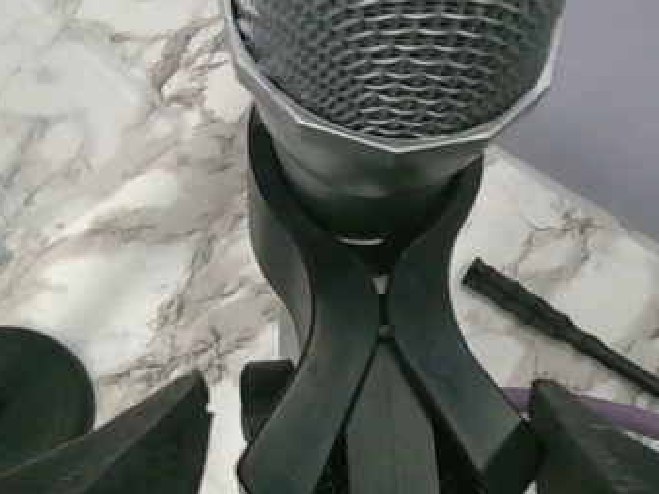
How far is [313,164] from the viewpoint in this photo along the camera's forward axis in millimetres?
126

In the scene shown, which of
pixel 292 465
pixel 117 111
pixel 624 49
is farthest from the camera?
pixel 117 111

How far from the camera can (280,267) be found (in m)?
0.15

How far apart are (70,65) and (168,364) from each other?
0.794ft

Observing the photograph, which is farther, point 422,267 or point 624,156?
point 624,156

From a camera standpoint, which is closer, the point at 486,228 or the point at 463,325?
the point at 463,325

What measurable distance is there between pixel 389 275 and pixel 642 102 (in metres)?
0.42

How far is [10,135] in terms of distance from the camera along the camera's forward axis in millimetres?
547

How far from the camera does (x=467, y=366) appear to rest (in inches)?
5.19

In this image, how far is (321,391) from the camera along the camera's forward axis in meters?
0.13

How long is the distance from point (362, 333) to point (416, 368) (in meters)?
0.01

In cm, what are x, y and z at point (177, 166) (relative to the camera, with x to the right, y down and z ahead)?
(-10.4, -5.5, 54.4)

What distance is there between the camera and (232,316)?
49.5 centimetres

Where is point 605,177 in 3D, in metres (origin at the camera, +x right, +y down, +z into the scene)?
(0.213, -0.053, 0.574)

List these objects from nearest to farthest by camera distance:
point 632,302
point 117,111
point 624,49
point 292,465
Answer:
1. point 292,465
2. point 624,49
3. point 632,302
4. point 117,111

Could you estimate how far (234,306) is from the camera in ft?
1.63

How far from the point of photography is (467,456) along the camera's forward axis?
12.4 cm

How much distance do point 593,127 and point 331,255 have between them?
17.92 inches

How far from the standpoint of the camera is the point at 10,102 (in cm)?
55.9

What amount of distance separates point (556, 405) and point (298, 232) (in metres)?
0.06

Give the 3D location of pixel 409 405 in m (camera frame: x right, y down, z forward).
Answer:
(0.014, 0.027, 0.130)

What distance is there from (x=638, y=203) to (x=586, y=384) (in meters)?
0.17

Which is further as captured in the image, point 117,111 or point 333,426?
point 117,111
